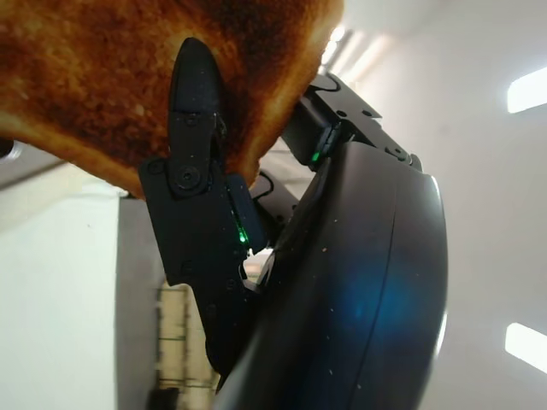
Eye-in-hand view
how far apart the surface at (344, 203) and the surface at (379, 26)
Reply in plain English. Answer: Approximately 427.0 centimetres.
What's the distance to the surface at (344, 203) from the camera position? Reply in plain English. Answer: Roughly 6.5 centimetres from the viewpoint.
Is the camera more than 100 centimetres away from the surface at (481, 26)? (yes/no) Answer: yes
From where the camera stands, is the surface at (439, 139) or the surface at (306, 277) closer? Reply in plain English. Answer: That's the surface at (306, 277).
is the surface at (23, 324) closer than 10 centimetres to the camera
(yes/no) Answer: no
